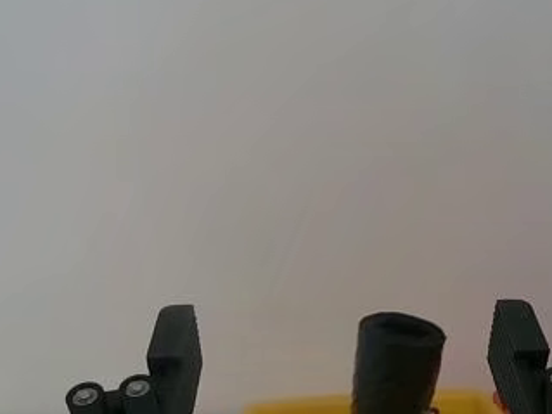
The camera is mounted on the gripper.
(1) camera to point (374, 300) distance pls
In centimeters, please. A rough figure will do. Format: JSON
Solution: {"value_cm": 55}
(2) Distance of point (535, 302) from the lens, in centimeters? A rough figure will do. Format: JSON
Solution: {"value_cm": 57}
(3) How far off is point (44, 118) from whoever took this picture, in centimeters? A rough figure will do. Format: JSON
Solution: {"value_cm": 52}
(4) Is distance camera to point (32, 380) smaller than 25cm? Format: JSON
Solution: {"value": false}
